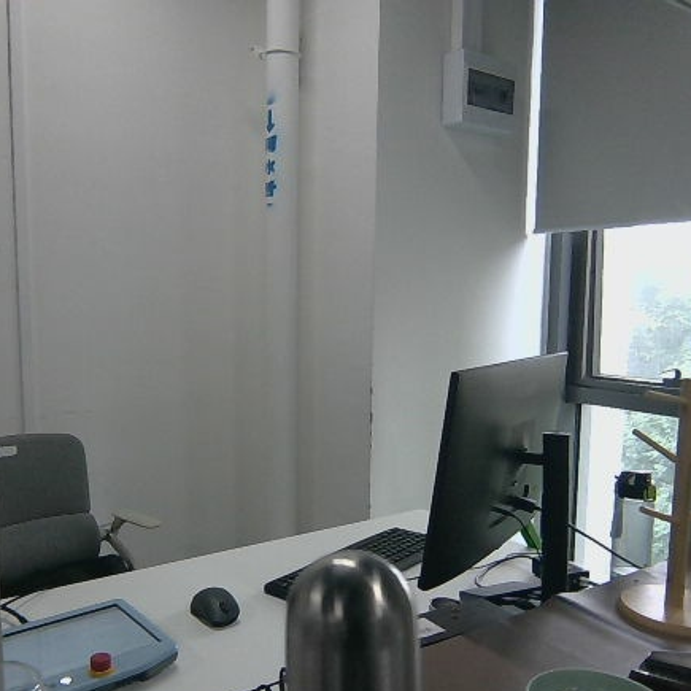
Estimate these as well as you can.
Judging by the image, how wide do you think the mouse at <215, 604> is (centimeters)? 8.7 cm or so.
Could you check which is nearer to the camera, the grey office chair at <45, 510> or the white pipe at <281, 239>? The grey office chair is the nearer one.
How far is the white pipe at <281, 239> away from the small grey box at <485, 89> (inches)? The distance is about 36.4 in.
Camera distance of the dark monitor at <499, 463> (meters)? Depth: 1.169 m.
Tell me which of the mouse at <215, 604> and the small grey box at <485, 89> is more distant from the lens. The small grey box, I'd say.
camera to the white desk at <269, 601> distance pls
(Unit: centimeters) I'd estimate 134.3 cm.
